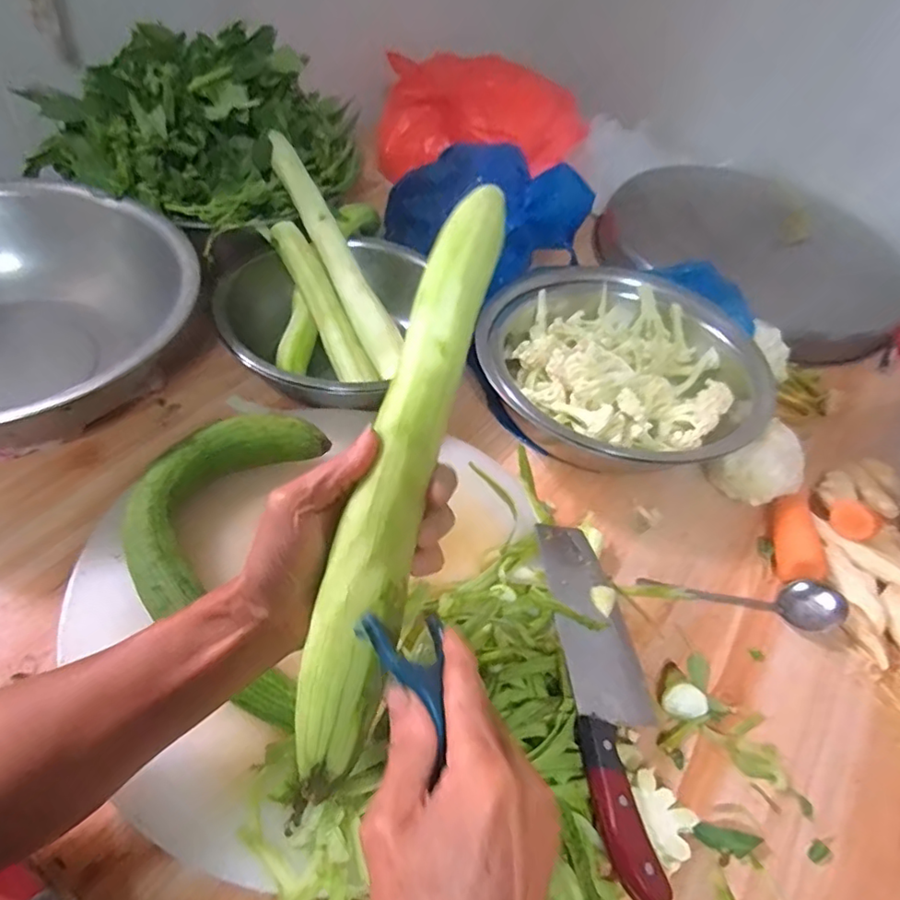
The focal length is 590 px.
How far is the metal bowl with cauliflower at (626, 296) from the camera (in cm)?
64.8
